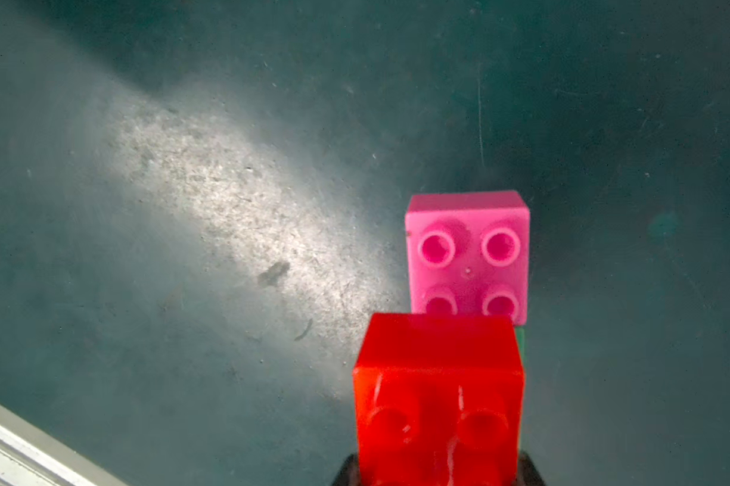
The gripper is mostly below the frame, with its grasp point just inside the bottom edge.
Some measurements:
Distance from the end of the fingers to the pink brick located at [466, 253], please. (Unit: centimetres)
5.4 centimetres from the fingertips.
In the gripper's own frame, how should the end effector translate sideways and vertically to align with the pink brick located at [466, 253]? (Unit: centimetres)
Shift 1.2 centimetres right and 3.9 centimetres up.
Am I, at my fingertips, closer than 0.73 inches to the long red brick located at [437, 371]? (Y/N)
N
